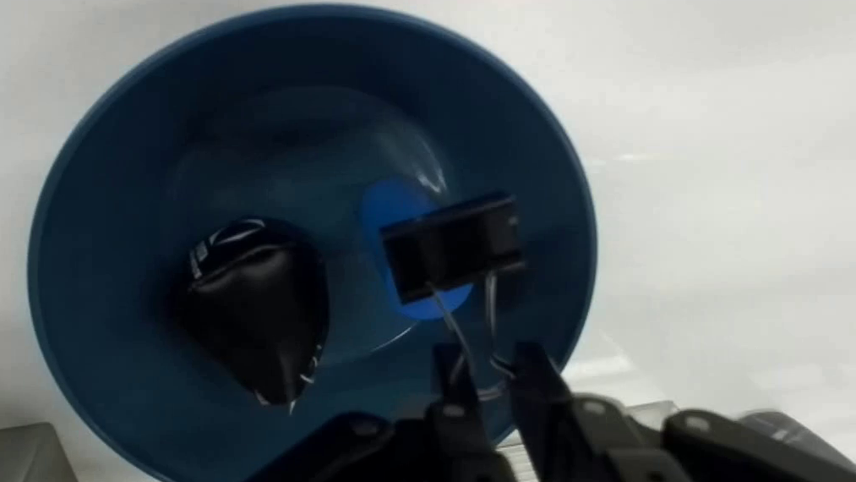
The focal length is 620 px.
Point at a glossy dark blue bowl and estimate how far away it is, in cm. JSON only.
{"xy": [306, 101], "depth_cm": 22.7}
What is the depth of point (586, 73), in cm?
24.6
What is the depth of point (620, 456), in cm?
10.3
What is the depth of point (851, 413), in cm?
38.3
